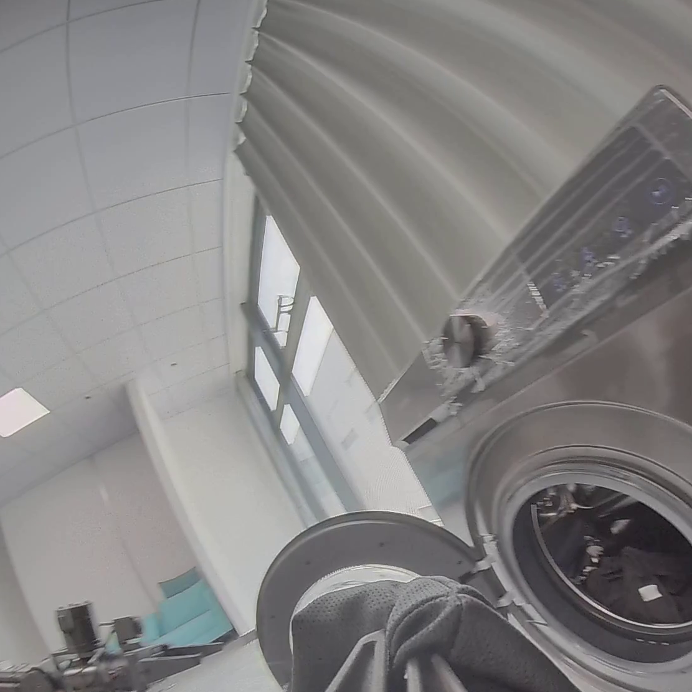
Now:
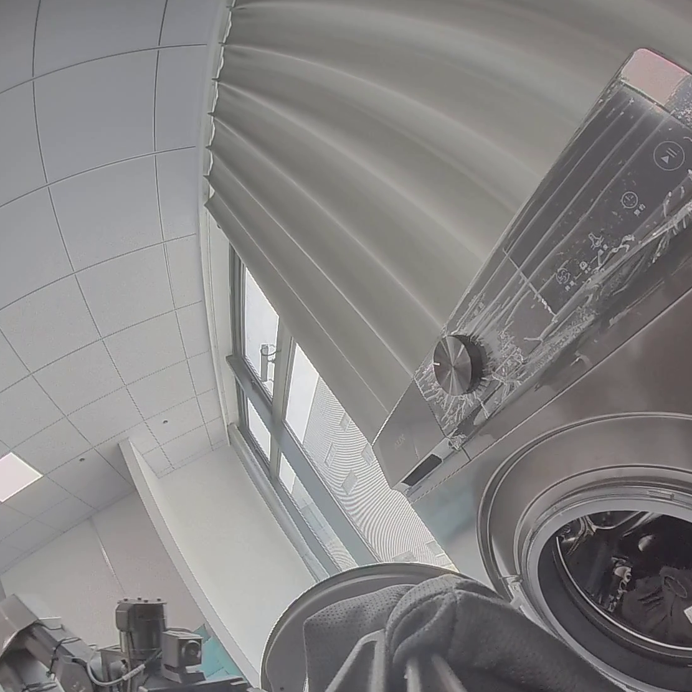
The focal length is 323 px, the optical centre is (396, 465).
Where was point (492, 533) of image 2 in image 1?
[476, 494]
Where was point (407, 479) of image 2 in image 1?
[406, 438]
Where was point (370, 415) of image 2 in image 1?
[379, 374]
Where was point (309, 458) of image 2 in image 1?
[313, 412]
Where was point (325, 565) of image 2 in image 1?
[317, 516]
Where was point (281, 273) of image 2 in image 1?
[305, 227]
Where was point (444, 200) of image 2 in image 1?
[474, 177]
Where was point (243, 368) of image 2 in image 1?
[256, 317]
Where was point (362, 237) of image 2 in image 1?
[389, 202]
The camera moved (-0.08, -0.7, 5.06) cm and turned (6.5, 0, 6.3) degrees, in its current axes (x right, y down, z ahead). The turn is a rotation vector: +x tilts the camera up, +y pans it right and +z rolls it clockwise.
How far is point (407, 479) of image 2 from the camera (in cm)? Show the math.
In image 1: (406, 438)
Lens distortion: small
Without the rotation = (406, 438) rotated by (-6.5, 0, -6.3) degrees = (405, 474)
Parallax in y = 474 - 479 = -5 px, too small to triangulate
Estimated depth ≈ 49.2 cm
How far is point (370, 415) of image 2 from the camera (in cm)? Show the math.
In image 1: (379, 374)
Lens distortion: small
Without the rotation = (379, 374) rotated by (-6.5, 0, -6.3) degrees = (372, 415)
Parallax in x = 372 - 370 = 2 px, too small to triangulate
Estimated depth ≈ 119.2 cm
